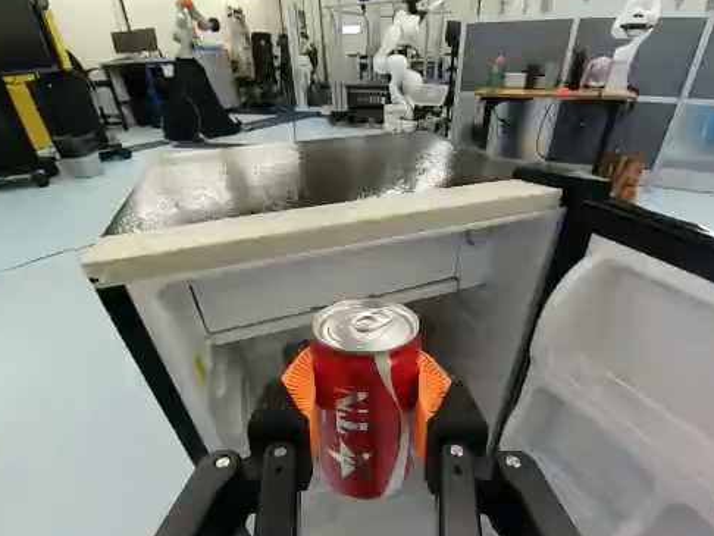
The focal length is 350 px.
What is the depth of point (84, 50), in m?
4.717
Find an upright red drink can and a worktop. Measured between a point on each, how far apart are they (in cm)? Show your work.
Upright red drink can: pixel (365, 416), depth ≈ 16.9 cm
Worktop: pixel (534, 94), depth ≈ 248.1 cm
Difference in the image plane ≈ 196.8 cm
Depth difference = 248.1 - 16.9 = 231.2 cm
Total distance = √(difference in the image plane² + depth difference²) = √(196.8² + 231.2²) = 303.6 cm
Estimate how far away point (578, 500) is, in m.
0.411
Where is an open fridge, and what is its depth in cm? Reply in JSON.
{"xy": [329, 241], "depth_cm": 30.5}
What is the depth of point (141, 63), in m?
4.727
